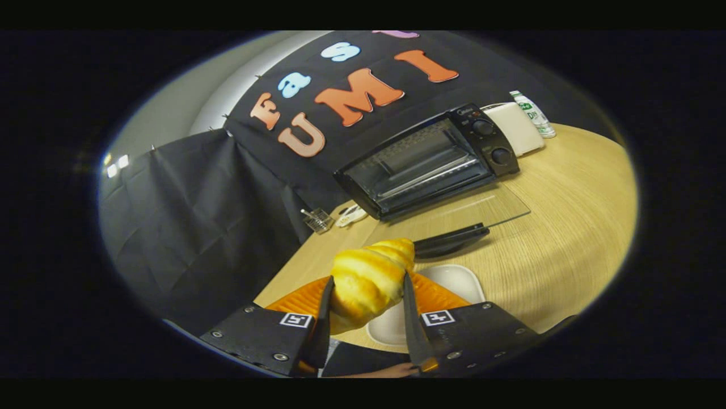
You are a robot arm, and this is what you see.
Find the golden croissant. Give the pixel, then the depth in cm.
(371, 278), 12.5 cm
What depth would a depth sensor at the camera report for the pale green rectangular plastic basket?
I can't answer that: there isn't a pale green rectangular plastic basket in the photo.
